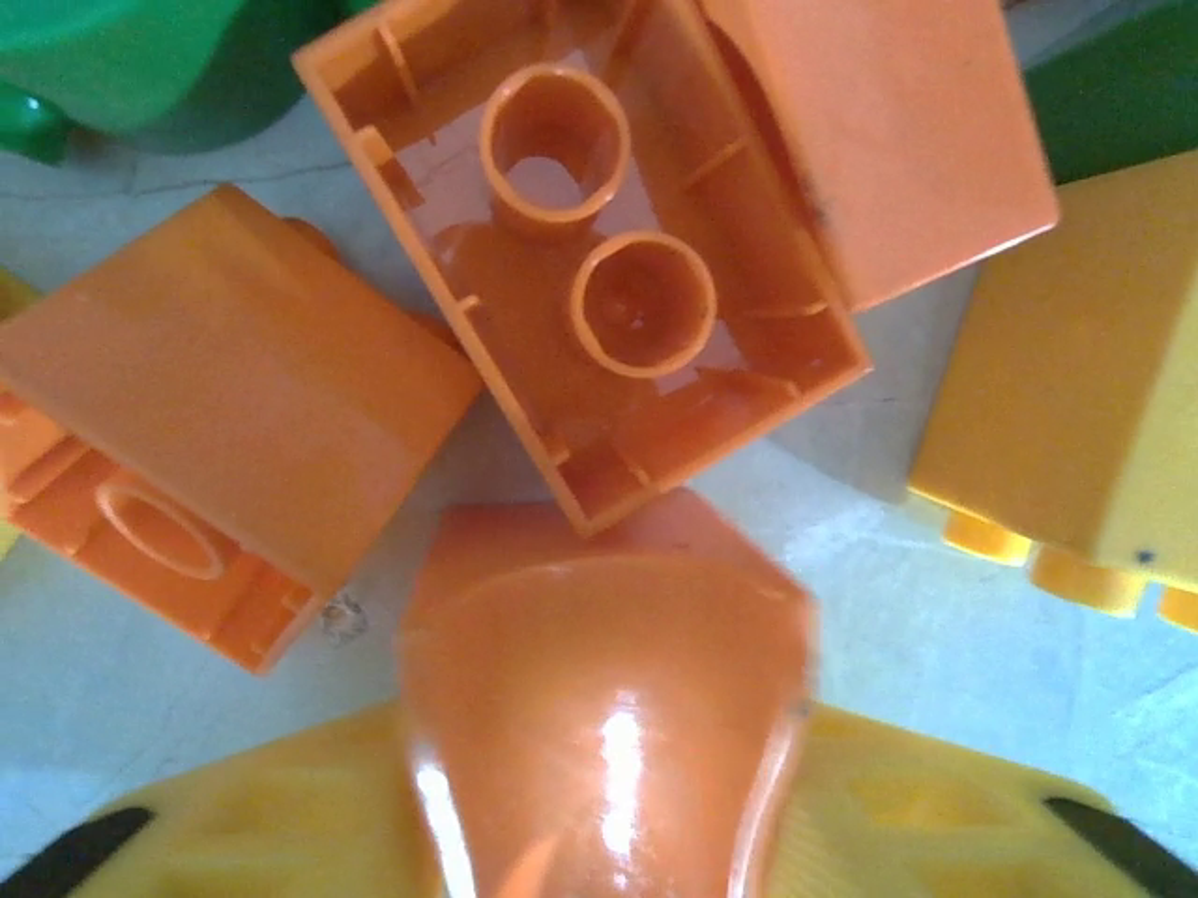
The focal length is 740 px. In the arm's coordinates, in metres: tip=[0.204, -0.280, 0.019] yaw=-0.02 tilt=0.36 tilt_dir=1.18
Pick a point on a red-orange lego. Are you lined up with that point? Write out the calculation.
Red-orange lego: pixel (609, 711)
Where the gripper would land: (594, 729)
Offset right in the picture ≈ -0.002 m
Offset up in the picture ≈ 0.018 m
Picture right, in the arm's axes = (cos(yaw), sin(yaw)) = (cos(-0.02), sin(-0.02)) = (1.000, -0.020)
Picture up, in the arm's axes = (-sin(yaw), cos(yaw)) = (0.020, 1.000)
Move = offset right × picture right + offset up × picture up = -0.002 × (1.000, -0.020) + 0.018 × (0.020, 1.000) = (-0.002, 0.018) m
Goal = tip + move = (0.204, -0.280) + (-0.002, 0.018) = (0.202, -0.262) m
Distance to move = √((-0.002)² + 0.018²) = 0.018 m
Lined up (within 0.02 m)? 0.018 < 0.02, so yes
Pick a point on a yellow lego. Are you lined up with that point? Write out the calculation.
Yellow lego: pixel (1086, 431)
Where the gripper would land: (594, 729)
Offset right in the picture ≈ 0.045 m
Offset up in the picture ≈ 0.040 m
Picture right, in the arm's axes = (cos(yaw), sin(yaw)) = (cos(-0.02), sin(-0.02)) = (1.000, -0.020)
Picture up, in the arm's axes = (-sin(yaw), cos(yaw)) = (0.020, 1.000)
Move = offset right × picture right + offset up × picture up = 0.045 × (1.000, -0.020) + 0.040 × (0.020, 1.000) = (0.046, 0.039) m
Goal = tip + move = (0.204, -0.280) + (0.046, 0.039) = (0.250, -0.241) m
Distance to move = √(0.046² + 0.039²) = 0.060 m
Lined up (within 0.02 m)? 0.060 ≥ 0.02, so no
